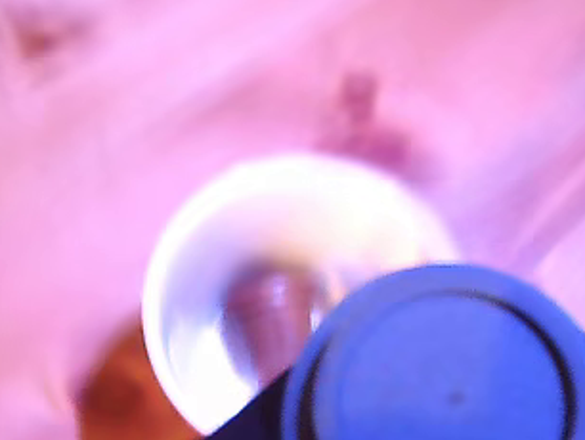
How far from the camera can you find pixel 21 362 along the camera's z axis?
11.92 inches

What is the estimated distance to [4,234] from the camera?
32.2cm

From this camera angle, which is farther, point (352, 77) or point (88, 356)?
point (352, 77)

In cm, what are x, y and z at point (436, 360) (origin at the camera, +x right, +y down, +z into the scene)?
(1.6, 1.5, 9.4)

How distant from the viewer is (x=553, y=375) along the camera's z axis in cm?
9.2

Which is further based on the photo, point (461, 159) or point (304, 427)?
point (461, 159)

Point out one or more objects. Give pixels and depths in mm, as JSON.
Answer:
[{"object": "brown coffee capsule", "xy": [266, 310], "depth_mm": 292}]

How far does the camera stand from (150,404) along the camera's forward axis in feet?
0.98

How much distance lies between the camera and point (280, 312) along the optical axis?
0.29 meters

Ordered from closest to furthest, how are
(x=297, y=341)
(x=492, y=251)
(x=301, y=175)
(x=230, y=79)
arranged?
1. (x=301, y=175)
2. (x=297, y=341)
3. (x=492, y=251)
4. (x=230, y=79)

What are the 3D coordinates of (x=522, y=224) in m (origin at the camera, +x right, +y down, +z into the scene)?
(0.093, 0.002, 0.344)

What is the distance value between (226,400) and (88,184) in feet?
0.32

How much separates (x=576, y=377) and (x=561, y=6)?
34.7cm

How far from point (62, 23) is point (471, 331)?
1.010 feet

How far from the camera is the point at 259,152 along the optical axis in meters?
0.35

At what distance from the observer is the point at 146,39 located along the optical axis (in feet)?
1.20

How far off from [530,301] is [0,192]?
26.7cm

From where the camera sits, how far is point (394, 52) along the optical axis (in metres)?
0.38
